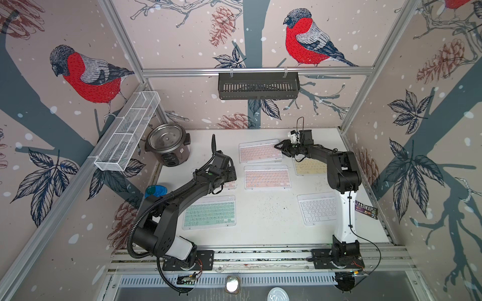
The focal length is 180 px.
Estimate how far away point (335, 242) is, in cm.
69.2
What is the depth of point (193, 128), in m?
1.26
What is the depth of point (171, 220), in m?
0.44
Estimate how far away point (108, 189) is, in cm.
75.7
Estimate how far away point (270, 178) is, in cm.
99.3
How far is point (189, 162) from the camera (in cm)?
106.9
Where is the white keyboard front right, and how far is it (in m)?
(316, 208), 0.883 m
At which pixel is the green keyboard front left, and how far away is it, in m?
(211, 211), 0.879 m
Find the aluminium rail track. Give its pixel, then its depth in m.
(225, 260), 0.761 m
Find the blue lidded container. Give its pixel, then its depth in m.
(157, 190), 0.848 m
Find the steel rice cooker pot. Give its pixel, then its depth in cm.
(171, 146), 91.7 cm
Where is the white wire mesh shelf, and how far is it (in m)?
(114, 155), 0.709 m
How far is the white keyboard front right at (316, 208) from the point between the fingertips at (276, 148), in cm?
38.3
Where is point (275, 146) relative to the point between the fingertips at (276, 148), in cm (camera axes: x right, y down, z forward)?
-1.0, -0.9, -2.8
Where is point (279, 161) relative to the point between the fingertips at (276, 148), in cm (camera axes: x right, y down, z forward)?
1.2, 7.4, -1.4
